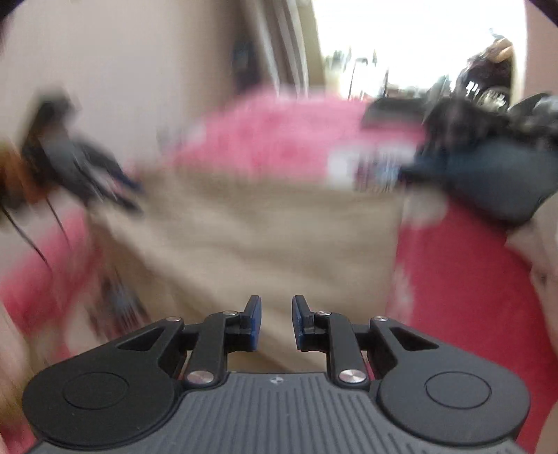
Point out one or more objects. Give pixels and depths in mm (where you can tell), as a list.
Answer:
- pale wall (122,70): 972 mm
- bright window (401,42)

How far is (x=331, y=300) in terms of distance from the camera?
206 millimetres

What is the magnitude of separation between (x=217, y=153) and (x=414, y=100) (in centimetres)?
49.6

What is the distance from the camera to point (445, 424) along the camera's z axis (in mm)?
34

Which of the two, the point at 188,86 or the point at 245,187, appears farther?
the point at 188,86

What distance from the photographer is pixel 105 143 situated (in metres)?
1.073

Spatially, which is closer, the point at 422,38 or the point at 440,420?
the point at 440,420

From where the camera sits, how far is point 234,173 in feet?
1.199

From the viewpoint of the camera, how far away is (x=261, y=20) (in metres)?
1.242

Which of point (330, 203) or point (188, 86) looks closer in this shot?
point (330, 203)

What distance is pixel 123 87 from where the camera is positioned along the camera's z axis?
1030 mm

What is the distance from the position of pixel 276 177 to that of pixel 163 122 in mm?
1349

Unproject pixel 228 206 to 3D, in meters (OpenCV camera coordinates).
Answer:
(-0.060, -0.038, 0.312)

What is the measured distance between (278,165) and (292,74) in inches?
60.56

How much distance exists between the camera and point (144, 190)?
36.7 centimetres

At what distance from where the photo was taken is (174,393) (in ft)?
0.155

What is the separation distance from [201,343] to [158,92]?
5.222 feet

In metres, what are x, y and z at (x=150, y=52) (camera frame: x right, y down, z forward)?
(-0.713, -1.040, 1.051)
